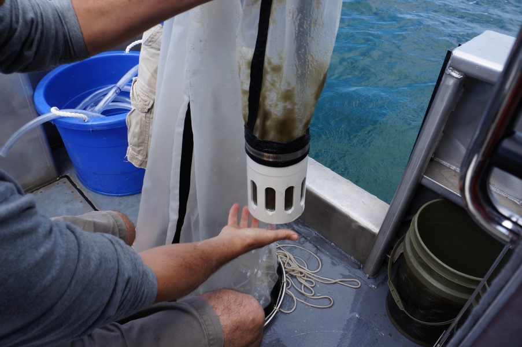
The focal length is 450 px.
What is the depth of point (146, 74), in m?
1.223
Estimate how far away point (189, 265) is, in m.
0.883
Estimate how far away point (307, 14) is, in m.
0.764
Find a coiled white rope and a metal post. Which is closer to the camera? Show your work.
Coiled white rope: pixel (306, 277), depth: about 134.0 cm
Metal post: pixel (416, 166), depth: about 109.5 cm
Comparison: 109.5 < 134.0
Closer: metal post
